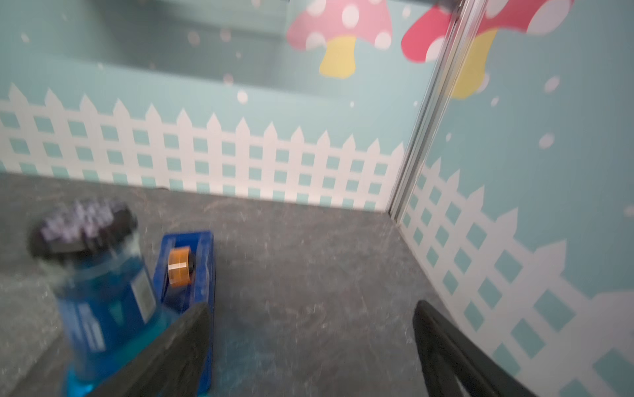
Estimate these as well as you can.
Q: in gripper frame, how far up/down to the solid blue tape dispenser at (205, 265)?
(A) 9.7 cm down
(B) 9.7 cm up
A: A
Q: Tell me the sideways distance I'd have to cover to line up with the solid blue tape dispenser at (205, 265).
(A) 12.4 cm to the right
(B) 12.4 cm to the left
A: B
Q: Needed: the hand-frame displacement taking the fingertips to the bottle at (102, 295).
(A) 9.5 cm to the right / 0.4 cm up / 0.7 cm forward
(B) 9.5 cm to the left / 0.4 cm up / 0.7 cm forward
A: B
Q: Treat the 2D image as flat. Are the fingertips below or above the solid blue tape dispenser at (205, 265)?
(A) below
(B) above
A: A
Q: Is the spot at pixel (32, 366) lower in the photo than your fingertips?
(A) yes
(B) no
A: A
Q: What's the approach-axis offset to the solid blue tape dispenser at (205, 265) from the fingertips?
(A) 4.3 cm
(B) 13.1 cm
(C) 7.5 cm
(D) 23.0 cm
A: B
